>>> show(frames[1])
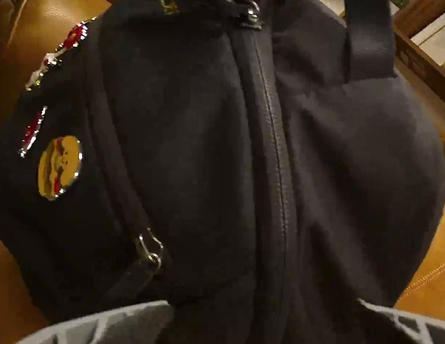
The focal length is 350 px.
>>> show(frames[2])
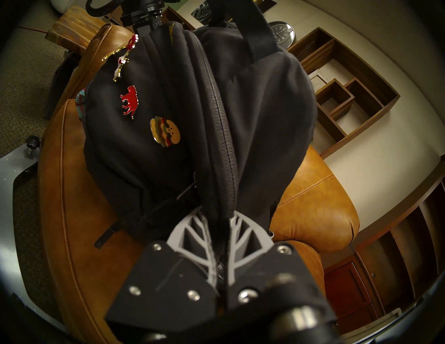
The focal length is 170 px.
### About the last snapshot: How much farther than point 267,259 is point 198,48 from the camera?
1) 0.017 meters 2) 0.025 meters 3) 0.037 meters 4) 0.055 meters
3

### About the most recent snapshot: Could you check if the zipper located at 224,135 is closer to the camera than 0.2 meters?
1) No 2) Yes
2

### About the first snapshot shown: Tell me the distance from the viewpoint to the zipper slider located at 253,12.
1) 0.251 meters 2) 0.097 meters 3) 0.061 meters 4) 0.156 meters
4

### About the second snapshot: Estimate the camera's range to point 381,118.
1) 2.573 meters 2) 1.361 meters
2

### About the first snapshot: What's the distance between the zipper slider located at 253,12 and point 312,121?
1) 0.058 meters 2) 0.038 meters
1

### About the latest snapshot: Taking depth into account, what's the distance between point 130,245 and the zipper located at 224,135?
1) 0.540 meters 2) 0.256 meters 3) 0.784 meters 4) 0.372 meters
2

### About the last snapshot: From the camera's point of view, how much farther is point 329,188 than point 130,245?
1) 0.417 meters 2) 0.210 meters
1

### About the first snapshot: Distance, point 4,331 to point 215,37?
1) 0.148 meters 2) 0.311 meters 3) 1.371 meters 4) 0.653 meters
2

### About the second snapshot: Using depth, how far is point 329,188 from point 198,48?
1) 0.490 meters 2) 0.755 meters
2

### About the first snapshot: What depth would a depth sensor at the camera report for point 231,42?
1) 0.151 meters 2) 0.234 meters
1

